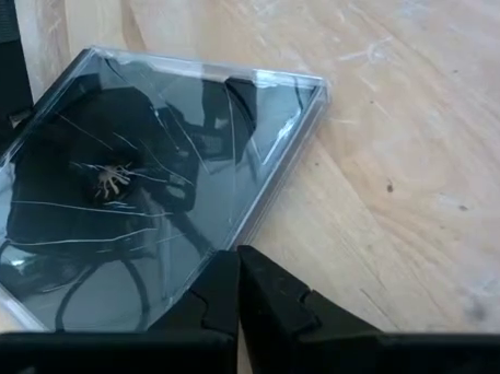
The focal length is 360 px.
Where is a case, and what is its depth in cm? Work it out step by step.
Position in the image: (128, 187)
Endpoints: (17, 317), (233, 66)
Span in the image = √((233 - 17)² + (317 - 66)²) = 331 px
Actual span ≈ 11.8 cm
Depth = focal length · actual span / span in the image = 360 · 11.8 / 331 = 12.8 cm
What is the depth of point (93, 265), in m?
0.118
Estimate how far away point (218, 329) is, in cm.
5.9
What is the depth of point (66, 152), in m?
0.144
